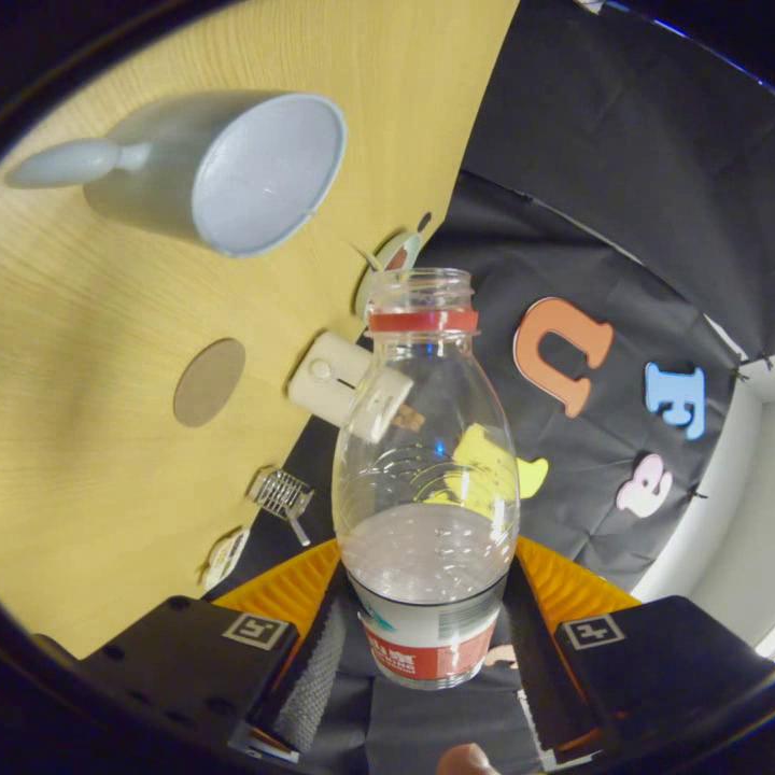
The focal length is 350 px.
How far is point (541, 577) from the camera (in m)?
0.10
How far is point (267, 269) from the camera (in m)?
0.32
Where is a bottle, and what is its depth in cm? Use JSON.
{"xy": [424, 471], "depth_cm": 9.7}
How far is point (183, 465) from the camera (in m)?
0.34
